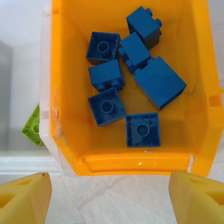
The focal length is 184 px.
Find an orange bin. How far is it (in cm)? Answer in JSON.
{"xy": [204, 93], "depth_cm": 12.0}
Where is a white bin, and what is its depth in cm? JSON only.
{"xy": [6, 159], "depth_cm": 18.9}
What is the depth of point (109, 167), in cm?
16.8
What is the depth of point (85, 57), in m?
0.198
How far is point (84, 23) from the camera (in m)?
0.199
